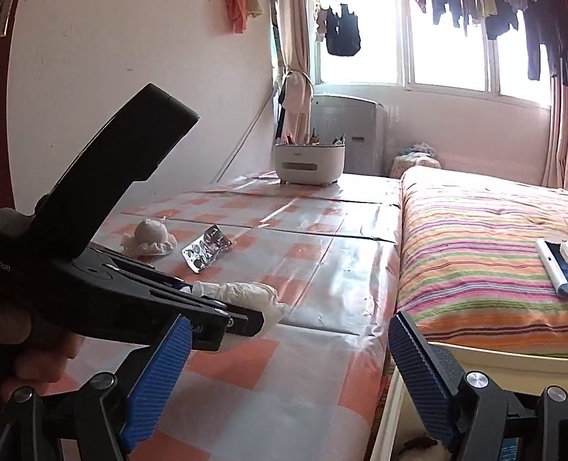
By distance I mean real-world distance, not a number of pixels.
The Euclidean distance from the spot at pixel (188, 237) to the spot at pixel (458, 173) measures 125 centimetres.
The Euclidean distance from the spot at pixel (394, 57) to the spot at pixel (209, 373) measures 292 centimetres.
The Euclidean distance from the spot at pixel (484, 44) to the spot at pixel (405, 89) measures 91 centimetres.
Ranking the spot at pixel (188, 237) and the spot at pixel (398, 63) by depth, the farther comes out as the spot at pixel (398, 63).
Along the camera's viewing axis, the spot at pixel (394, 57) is 235 centimetres out.
